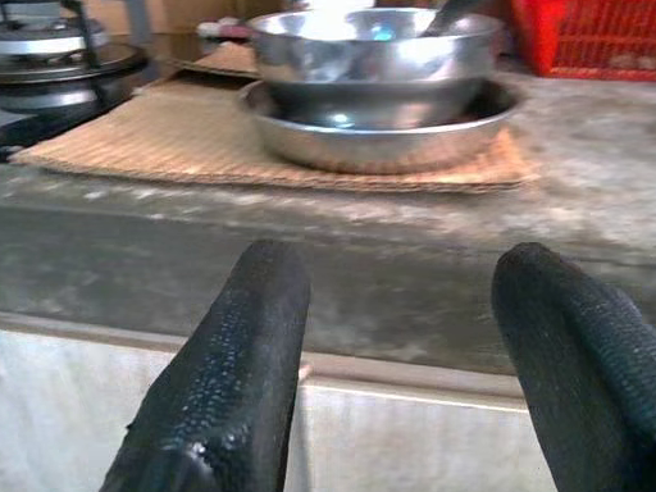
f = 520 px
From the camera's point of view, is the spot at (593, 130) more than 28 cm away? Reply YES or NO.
YES
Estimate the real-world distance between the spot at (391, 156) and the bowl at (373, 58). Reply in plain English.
The distance is about 4.9 cm.
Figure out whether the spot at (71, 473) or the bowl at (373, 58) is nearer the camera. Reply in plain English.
I'd say the bowl at (373, 58).
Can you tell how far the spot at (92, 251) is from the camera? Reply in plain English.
Depth: 27.3 cm.
